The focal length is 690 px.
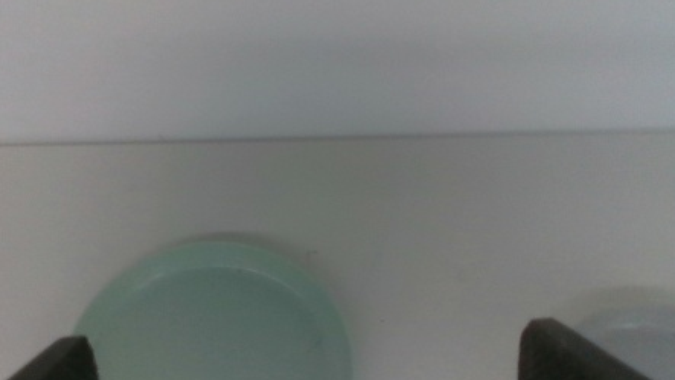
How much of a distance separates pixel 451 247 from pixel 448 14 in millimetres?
178

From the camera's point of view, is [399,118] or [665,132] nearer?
[399,118]

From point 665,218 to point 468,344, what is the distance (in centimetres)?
22.0

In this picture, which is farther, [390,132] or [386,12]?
[390,132]

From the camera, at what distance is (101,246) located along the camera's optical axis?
0.513 metres

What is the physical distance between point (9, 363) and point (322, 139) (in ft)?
1.000

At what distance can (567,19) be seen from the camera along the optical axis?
53.9 centimetres

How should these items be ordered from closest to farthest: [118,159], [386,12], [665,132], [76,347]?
1. [76,347]
2. [386,12]
3. [118,159]
4. [665,132]

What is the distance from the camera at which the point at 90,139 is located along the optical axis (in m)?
0.570

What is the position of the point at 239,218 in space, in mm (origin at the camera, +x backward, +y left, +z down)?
(-544, 77, 23)

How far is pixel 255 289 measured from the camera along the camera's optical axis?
502 mm

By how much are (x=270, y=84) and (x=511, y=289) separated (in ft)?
0.801

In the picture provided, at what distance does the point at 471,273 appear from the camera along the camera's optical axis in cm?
53.6

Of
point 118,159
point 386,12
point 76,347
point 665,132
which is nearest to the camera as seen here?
point 76,347

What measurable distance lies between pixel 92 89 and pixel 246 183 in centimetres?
14.2

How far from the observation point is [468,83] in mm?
574

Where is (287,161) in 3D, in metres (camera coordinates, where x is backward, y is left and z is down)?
(-0.588, 0.043, -0.025)

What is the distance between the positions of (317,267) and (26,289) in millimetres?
212

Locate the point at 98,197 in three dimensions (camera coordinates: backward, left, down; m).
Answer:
(-0.541, 0.191, 0.006)

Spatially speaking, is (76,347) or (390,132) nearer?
(76,347)

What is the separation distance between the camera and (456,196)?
58.4cm

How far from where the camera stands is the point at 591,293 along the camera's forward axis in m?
0.538

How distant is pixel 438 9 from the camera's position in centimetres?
52.0
